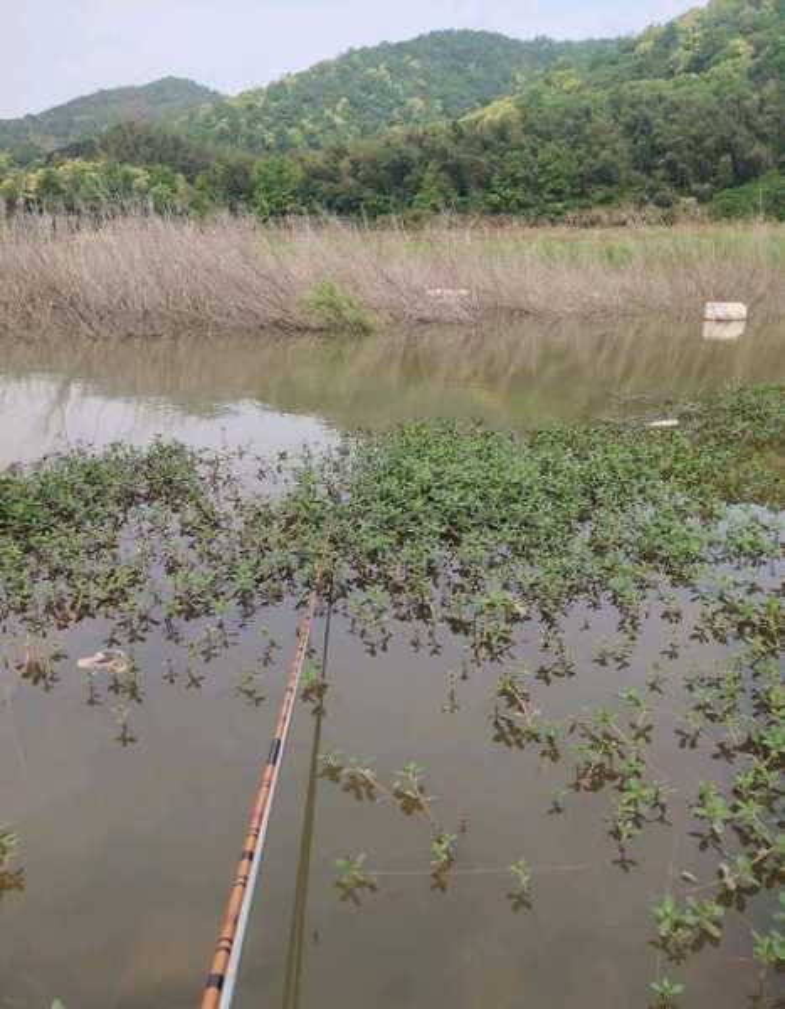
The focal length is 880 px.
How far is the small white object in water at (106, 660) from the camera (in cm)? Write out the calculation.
Edges: (76, 660), (131, 663)
True size ≈ 21.0 cm
Size in the image = √((131 - 76)² + (663 - 660)²) = 55 px
Depth = focal length · true size / size in the image = 880 · 21.0 / 55 = 336.0 cm
